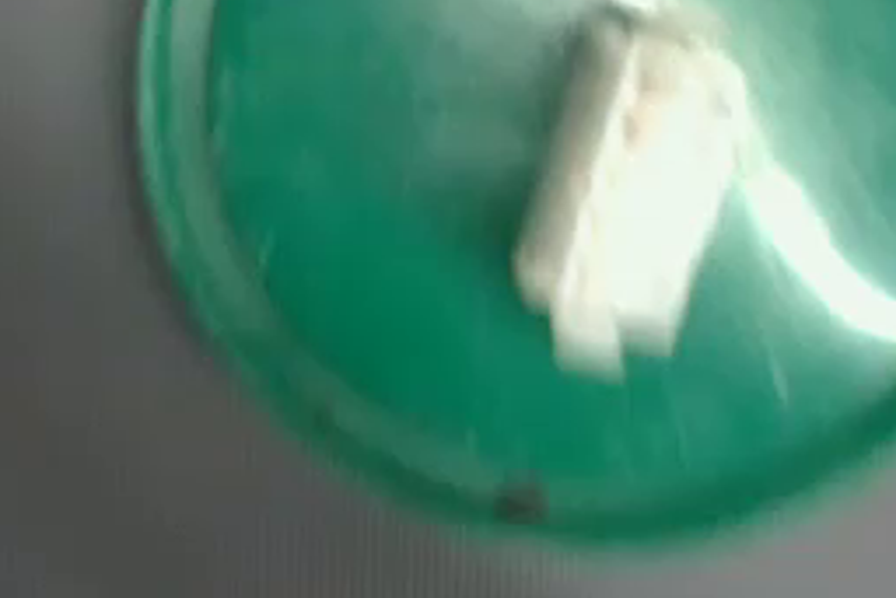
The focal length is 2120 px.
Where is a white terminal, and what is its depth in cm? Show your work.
Position in the image: (628, 194)
Edge pixels: (543, 169), (717, 224)
Size in pixels = sqrt((717 - 543)^2 + (224 - 169)^2) = 182 px
Real size: about 1.7 cm
Depth = focal length * real size / size in pixels = 2120 * 1.7 / 182 = 19.8 cm
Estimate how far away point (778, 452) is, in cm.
21.4
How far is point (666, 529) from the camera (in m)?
0.21
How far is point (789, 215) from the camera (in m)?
0.21
